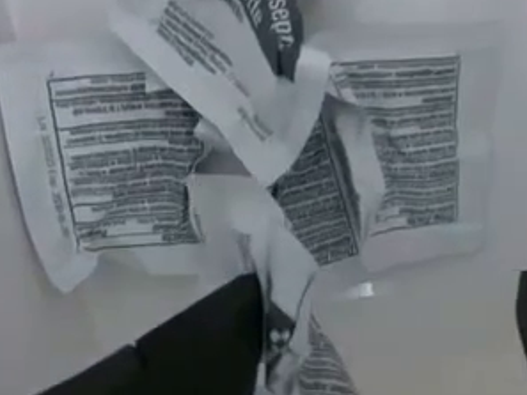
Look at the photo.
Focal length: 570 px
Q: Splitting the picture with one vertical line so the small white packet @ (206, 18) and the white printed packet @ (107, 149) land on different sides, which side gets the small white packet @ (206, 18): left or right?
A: right
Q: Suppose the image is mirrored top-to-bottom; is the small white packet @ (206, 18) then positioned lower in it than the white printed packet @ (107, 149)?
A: yes
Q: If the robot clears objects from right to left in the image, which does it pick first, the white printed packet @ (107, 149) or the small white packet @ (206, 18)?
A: the small white packet
